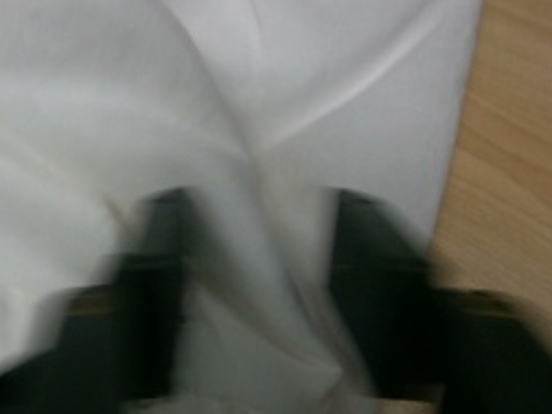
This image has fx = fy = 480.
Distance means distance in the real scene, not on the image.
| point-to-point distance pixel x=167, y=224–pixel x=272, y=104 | 54 mm |
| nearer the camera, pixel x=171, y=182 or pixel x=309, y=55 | Pixel x=171, y=182 |
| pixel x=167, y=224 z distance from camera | 82 mm |
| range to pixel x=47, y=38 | 132 mm |
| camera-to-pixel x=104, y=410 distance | 49 mm |
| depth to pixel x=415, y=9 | 153 mm |
